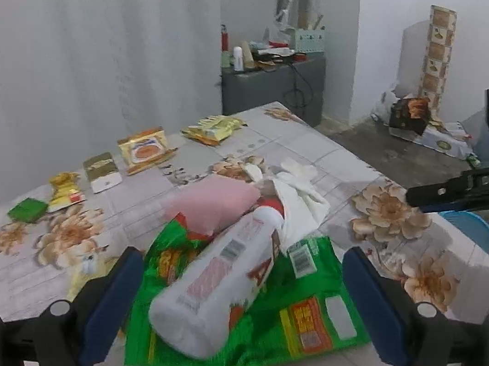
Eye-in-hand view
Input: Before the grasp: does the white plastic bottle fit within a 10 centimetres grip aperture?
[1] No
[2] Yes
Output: 2
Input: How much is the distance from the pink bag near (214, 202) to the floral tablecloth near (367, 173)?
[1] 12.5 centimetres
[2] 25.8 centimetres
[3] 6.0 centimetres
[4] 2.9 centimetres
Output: 2
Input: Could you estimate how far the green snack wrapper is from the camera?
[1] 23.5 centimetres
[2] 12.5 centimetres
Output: 1
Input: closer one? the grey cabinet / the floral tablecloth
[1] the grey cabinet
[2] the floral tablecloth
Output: 2
